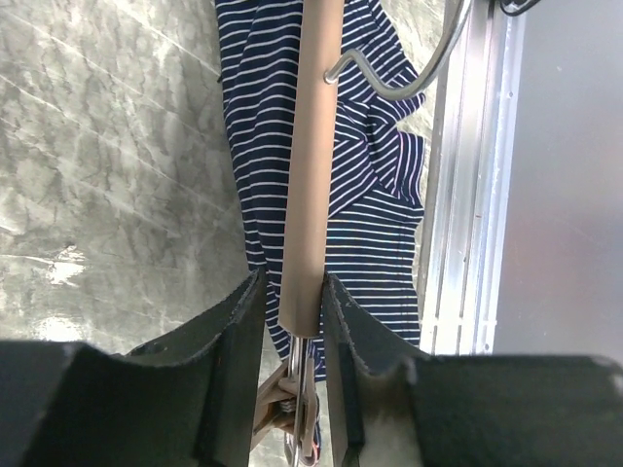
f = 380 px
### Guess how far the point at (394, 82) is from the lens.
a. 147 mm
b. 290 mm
b.

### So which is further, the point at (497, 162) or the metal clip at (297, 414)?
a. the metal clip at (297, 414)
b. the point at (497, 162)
b.

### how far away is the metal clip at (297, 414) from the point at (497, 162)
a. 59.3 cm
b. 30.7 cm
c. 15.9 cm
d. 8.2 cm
b.

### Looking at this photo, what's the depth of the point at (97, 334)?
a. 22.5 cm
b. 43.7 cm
a.

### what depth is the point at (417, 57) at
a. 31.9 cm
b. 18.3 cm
a.

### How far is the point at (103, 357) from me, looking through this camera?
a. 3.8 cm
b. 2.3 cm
a.

